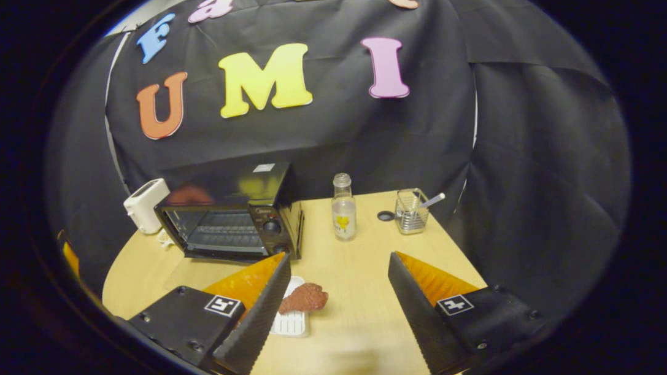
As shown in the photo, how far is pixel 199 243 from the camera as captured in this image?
43.3 centimetres

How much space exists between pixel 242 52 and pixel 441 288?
0.877 m

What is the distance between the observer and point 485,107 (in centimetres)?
57.9

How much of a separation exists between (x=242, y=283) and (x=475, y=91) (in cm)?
102.2

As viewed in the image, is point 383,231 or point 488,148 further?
point 488,148

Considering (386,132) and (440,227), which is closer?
(440,227)

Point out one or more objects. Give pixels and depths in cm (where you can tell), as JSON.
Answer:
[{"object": "small white tray", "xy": [290, 324], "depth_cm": 24.5}, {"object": "oven", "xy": [231, 213]}, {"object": "white toaster", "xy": [143, 204]}, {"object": "small clear bottle", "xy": [343, 208]}, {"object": "wire holder", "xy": [412, 213]}]

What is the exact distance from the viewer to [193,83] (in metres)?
0.525

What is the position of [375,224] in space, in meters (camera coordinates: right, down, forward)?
(0.124, 0.123, 0.559)

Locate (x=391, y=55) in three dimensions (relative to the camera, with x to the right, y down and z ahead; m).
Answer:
(0.224, -0.575, 0.570)

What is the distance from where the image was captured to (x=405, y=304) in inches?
3.66

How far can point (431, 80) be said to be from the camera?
617 mm

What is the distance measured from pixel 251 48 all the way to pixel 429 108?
0.764 meters

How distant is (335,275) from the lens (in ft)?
1.293

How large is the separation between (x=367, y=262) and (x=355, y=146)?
0.485 metres

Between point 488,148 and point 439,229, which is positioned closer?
point 439,229

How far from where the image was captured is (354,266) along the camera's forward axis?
42.0cm

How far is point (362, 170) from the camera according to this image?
0.778 m
